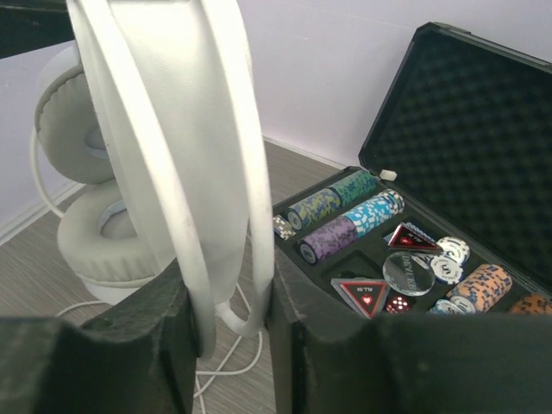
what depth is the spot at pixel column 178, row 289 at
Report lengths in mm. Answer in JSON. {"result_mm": 96}
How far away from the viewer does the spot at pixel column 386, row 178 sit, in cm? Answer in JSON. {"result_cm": 56.3}
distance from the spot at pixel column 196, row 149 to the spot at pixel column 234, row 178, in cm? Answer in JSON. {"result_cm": 1.5}
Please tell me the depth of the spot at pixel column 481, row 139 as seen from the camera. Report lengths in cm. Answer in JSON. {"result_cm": 48.0}
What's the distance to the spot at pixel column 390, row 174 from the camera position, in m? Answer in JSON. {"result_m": 0.560}
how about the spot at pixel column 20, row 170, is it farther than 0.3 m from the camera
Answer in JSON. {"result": true}
